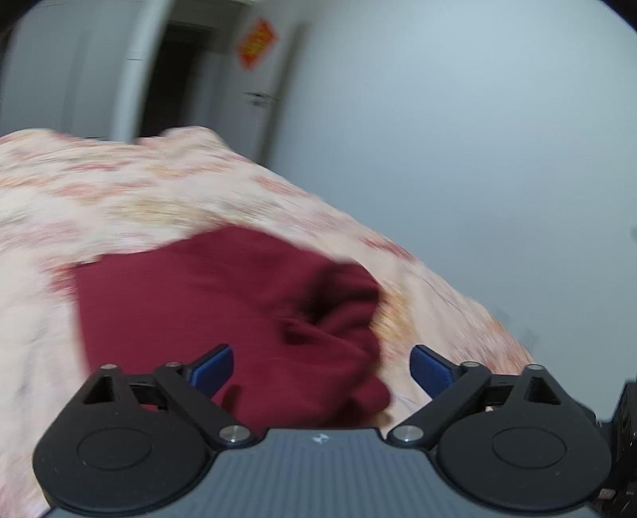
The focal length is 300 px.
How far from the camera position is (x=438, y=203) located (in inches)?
57.38

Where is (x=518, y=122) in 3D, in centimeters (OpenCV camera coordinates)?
(91.5, -72.5, 102.4)

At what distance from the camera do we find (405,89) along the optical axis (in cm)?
145.9

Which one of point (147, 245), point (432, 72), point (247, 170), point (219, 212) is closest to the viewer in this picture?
point (147, 245)

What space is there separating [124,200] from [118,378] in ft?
1.75

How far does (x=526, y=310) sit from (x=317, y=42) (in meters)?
2.46

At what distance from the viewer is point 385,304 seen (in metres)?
0.39

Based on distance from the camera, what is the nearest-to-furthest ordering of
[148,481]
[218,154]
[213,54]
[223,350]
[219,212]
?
[148,481] → [223,350] → [219,212] → [218,154] → [213,54]

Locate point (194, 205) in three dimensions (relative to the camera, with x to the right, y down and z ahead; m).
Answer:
(-0.245, -0.138, 0.519)

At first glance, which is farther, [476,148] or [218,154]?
[476,148]

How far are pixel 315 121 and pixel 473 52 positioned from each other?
1.31 meters

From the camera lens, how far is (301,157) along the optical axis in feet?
7.34

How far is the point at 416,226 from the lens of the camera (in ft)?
5.22

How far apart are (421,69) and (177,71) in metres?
3.51

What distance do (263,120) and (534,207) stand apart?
6.325ft

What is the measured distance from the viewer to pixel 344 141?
6.202ft

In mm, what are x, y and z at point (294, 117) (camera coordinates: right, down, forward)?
(-245, -1341, 2233)

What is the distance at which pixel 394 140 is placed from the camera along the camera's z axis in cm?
159.8

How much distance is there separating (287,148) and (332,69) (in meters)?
0.78

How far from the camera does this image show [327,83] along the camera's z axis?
1.91 metres

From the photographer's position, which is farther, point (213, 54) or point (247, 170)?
point (213, 54)

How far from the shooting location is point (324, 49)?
6.130 feet

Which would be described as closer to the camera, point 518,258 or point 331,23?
point 518,258
